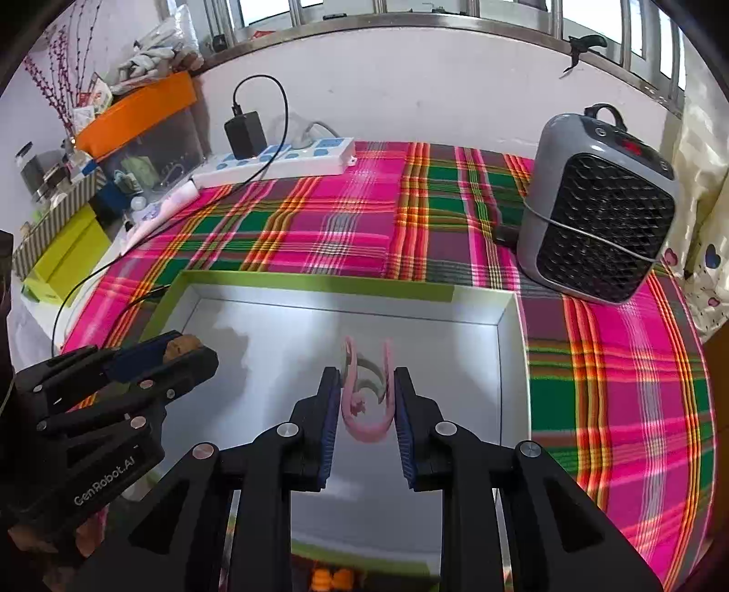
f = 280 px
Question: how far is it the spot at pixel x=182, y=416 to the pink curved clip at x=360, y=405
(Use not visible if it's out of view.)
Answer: That's roughly 13.3 cm.

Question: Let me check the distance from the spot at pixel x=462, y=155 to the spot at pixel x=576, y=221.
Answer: That's roughly 26.1 cm.

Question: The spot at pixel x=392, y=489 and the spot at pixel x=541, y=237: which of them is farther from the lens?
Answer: Probably the spot at pixel x=541, y=237.

